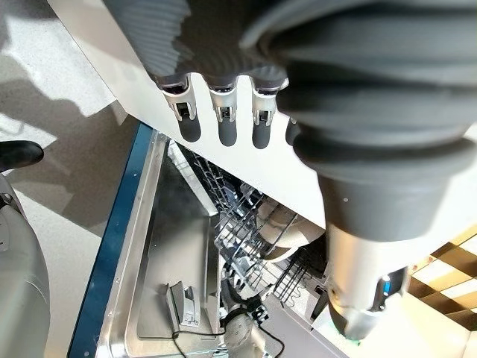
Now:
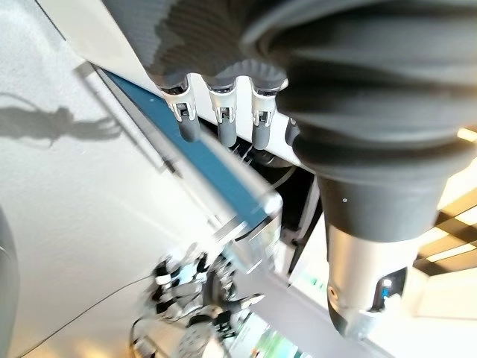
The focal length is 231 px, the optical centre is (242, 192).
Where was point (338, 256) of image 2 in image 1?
on the gripper
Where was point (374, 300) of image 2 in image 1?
on the gripper
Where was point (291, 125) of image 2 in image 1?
on the gripper
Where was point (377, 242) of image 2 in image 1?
on the gripper
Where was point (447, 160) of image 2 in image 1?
on the gripper
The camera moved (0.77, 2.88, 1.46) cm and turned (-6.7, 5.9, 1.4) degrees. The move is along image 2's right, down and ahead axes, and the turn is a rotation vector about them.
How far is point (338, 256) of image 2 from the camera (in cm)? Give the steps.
Match in image 1: it moves with the camera, so can't triangulate
Estimated depth ~ 8.3 cm
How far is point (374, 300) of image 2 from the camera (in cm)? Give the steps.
Match in image 1: it moves with the camera, so can't triangulate
Estimated depth ~ 8.4 cm
